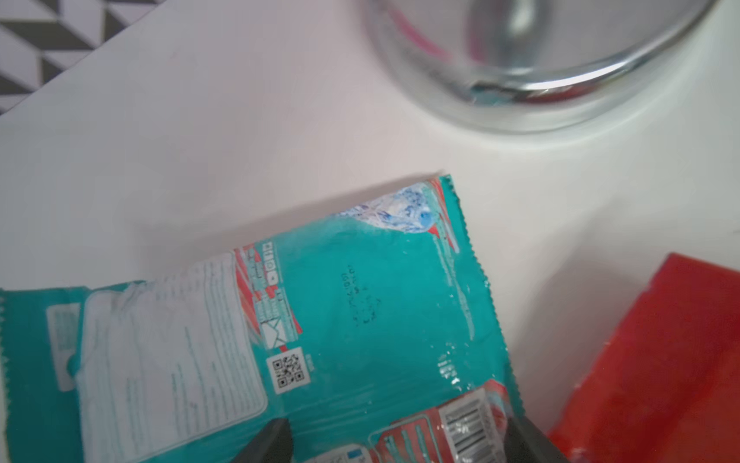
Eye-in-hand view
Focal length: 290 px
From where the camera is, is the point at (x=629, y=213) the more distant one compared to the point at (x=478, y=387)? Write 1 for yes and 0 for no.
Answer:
1
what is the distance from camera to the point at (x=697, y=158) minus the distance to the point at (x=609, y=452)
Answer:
0.04 metres
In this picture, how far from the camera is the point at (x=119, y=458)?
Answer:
0.09 metres
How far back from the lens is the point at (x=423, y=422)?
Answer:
0.09 metres
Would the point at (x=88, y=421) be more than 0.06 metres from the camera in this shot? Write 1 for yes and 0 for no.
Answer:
1
